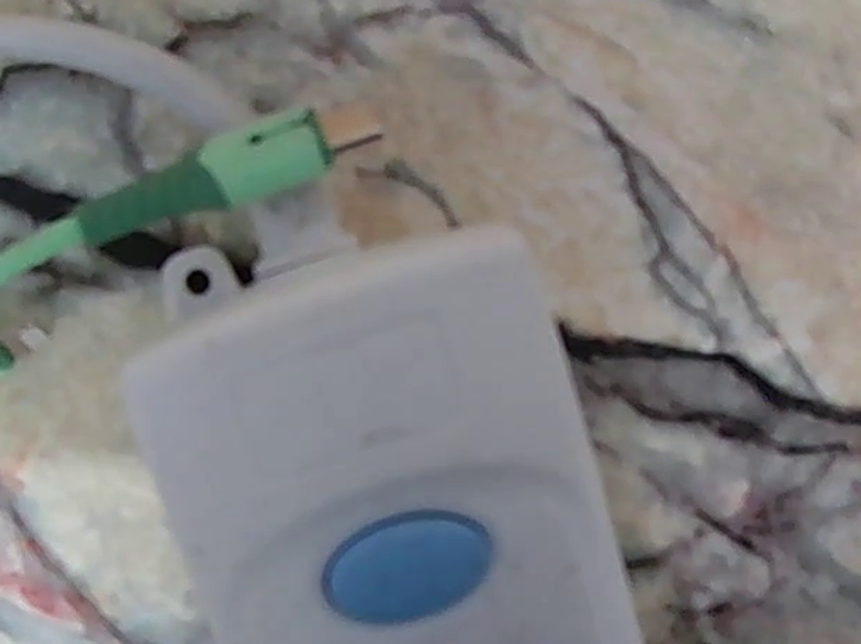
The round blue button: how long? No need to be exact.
around 2 centimeters

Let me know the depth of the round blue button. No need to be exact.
around 11 centimeters

